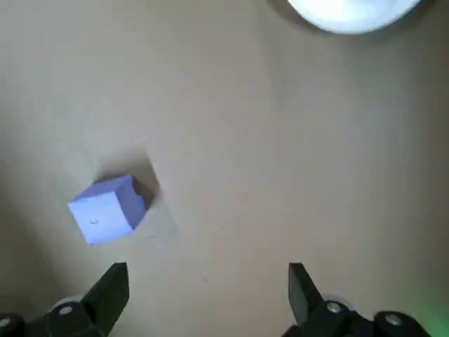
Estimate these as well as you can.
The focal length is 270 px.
To bring the tool in line with the purple block near <108, 210>, nudge it left.
In the end effector frame, the vertical misalignment between the approach axis and the white round plate near <342, 17> is 20.4 cm up.
Along the gripper's pointing direction, the white round plate near <342, 17> lies ahead of the fingertips by 16.5 cm.
